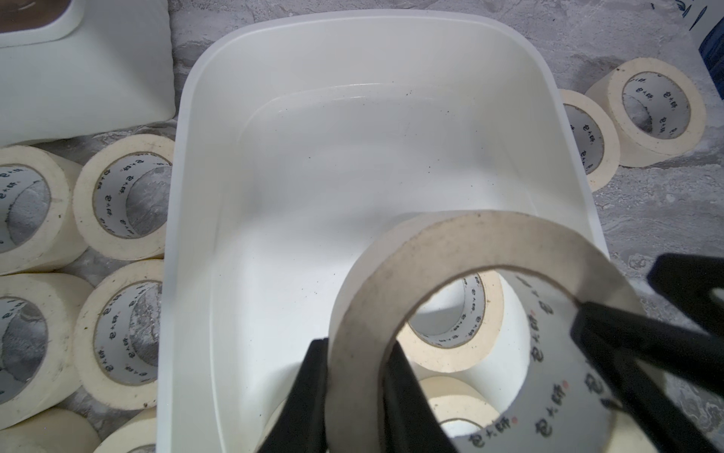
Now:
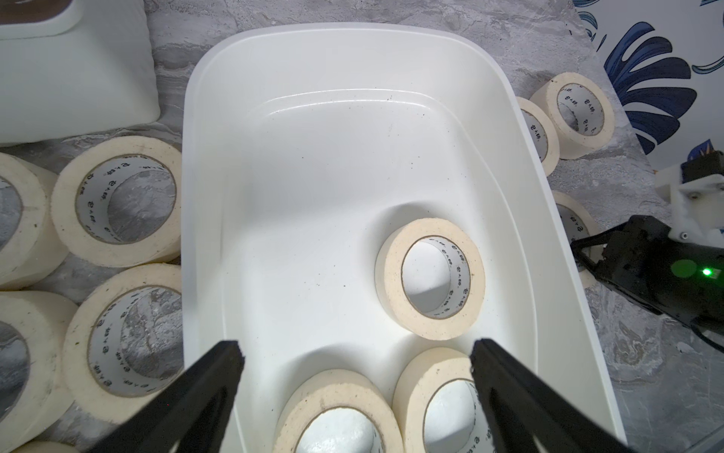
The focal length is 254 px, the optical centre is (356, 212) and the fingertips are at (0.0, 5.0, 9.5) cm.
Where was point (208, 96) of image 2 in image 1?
[206, 96]
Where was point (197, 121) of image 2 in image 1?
[191, 121]
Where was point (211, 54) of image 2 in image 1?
[209, 52]
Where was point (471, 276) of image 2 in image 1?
[486, 302]
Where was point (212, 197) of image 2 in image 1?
[207, 197]
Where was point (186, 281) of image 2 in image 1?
[166, 282]
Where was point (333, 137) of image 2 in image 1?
[343, 137]
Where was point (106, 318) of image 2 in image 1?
[113, 306]
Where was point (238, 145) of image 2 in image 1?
[246, 143]
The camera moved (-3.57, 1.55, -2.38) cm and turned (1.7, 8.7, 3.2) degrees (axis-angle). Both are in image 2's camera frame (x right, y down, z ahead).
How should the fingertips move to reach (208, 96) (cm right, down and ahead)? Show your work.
Same point in image 1: (206, 96)
Lens distortion: small
With the camera's turn undone = (206, 96) rotated by (-1.7, -8.7, -3.2) degrees = (144, 103)
Shift in x = 144 − 208 = -64 px
Pixels from centre = 144 − 356 = -212 px
Depth = (focal length × move right − pixels from centre × move ahead) ÷ shift = (254 × (-3.57) − (-212) × (-2.38)) ÷ (-64) = (-906.78 − 504.56) ÷ (-64) = -1411.34 ÷ (-64) = 22.1 cm
Right of the camera ≈ -12.9 cm
Down from the camera ≈ -9.4 cm
Offset = (right, down, depth) − fingertips = (-12.9, -9.4, 22.1) − (0.0, 5.0, 9.5) = (-12.9, -14.4, 12.6) cm
If I closed now, would that point be between the fingertips? no
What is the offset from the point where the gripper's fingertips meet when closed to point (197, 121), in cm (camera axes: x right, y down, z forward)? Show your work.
Same point in image 1: (191, 121)
Lens distortion: small
With the camera's turn undone = (191, 121) rotated by (-1.7, -8.7, -3.2) degrees = (126, 130)
Shift in x = 126 − 197 = -71 px
Pixels from centre = 126 − 356 = -230 px
Depth = (focal length × move right − pixels from centre × move ahead) ÷ shift = (254 × (-3.57) − (-230) × (-2.38)) ÷ (-71) = (-906.78 − 547.4) ÷ (-71) = -1454.18 ÷ (-71) = 20.5 cm
Right of the camera ≈ -12.9 cm
Down from the camera ≈ -6.8 cm
Offset = (right, down, depth) − fingertips = (-12.9, -6.8, 20.5) − (0.0, 5.0, 9.5) = (-12.9, -11.8, 11.0) cm
If I closed now, would that point be between the fingertips? no
